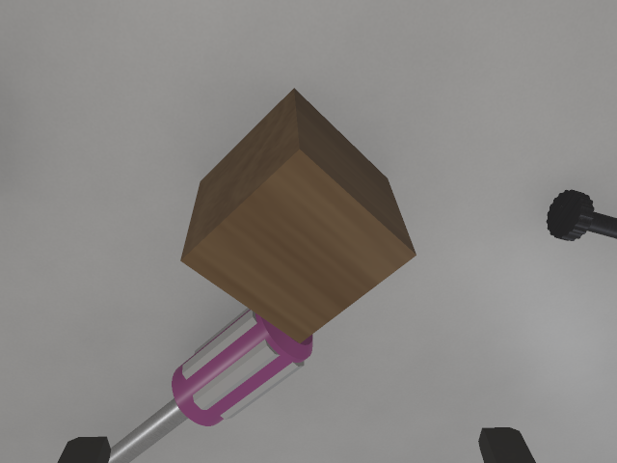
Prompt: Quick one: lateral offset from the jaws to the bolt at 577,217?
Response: right: 7.8 centimetres

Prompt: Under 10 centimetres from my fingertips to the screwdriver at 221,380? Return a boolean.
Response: true

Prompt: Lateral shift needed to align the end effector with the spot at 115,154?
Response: left: 4.8 centimetres

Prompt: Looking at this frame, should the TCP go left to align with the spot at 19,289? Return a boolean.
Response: true

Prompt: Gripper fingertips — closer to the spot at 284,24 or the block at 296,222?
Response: the block at 296,222

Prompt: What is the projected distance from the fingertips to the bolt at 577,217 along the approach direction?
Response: 6.1 centimetres

